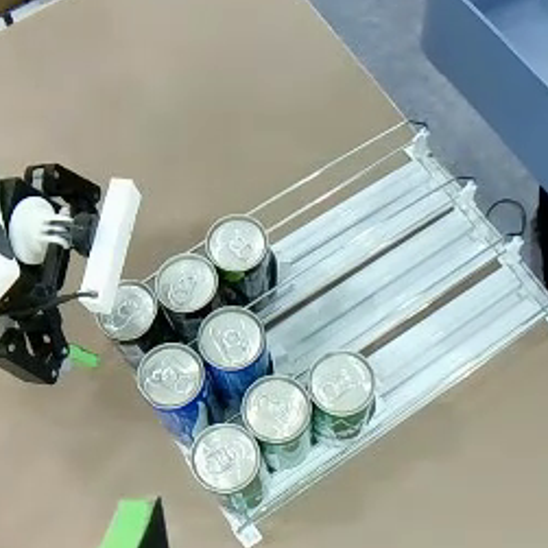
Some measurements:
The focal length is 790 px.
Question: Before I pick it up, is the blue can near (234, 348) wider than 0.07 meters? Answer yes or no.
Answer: No

